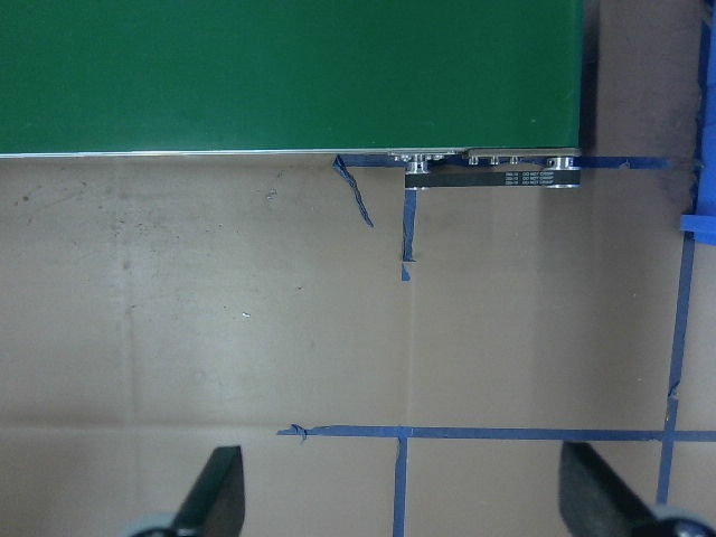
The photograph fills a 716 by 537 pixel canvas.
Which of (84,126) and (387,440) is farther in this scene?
(387,440)

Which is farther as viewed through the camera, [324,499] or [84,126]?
[324,499]

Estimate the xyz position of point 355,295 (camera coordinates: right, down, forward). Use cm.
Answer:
(-0.4, 2.4, 45.2)

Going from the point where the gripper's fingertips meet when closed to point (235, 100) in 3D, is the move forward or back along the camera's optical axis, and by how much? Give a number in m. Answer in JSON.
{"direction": "forward", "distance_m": 0.203}

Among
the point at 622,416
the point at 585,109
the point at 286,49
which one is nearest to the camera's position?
the point at 286,49

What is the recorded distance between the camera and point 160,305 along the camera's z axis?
0.456m

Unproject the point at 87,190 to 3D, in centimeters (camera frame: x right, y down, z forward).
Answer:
(-23.2, -6.6, 44.3)

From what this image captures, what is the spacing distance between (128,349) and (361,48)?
32.2 centimetres

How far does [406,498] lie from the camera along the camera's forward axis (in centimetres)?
47.6

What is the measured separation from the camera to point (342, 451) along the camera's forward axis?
1.546 feet

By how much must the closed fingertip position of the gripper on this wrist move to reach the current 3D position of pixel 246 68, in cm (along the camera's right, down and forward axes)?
(-9.1, -19.6, 20.1)

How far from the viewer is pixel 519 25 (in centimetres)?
35.5

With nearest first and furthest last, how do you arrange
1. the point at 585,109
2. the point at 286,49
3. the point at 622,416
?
the point at 286,49
the point at 585,109
the point at 622,416

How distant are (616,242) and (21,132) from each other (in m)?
0.470

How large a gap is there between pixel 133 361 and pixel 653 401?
463mm

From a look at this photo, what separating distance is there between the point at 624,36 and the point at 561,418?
327 millimetres

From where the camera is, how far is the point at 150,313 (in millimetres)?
457

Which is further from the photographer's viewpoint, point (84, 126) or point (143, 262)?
point (143, 262)

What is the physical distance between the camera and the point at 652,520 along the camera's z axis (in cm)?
11.1

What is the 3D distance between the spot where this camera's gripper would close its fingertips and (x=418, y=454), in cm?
33.2

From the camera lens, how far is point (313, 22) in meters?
0.356

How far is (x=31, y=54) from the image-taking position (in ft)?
1.190

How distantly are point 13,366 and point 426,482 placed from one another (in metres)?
0.387

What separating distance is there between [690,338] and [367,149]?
0.329 meters

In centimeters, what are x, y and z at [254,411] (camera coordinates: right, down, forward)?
(-9.5, 12.8, 46.8)

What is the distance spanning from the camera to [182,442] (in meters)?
0.473

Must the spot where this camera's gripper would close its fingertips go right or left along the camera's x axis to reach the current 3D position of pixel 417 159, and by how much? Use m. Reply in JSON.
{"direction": "right", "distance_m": 0.031}
